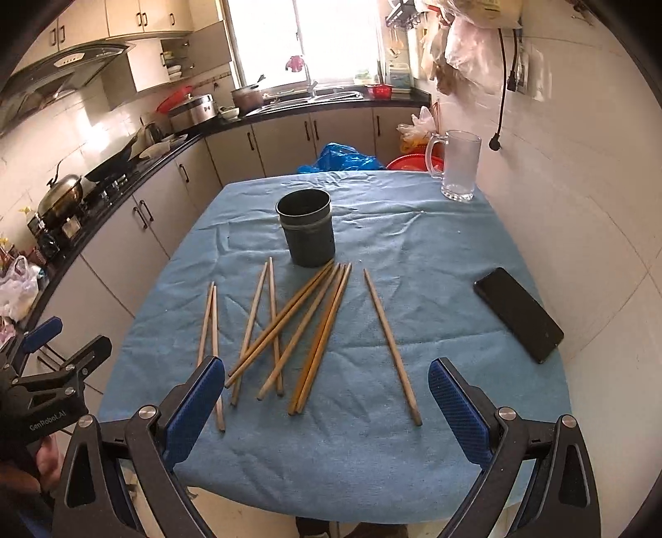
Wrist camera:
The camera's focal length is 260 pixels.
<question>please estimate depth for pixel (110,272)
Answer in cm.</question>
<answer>Roughly 77.0 cm.</answer>
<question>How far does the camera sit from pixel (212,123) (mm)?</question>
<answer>I'd say 1345 mm.</answer>
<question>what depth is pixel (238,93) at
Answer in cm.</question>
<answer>It's 135.7 cm away.</answer>
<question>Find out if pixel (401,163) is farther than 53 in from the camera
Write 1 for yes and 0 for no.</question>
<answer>0</answer>
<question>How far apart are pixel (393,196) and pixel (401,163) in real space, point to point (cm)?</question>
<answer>I'd say 52.0 cm.</answer>
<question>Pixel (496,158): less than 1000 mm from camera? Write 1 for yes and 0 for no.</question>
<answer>1</answer>
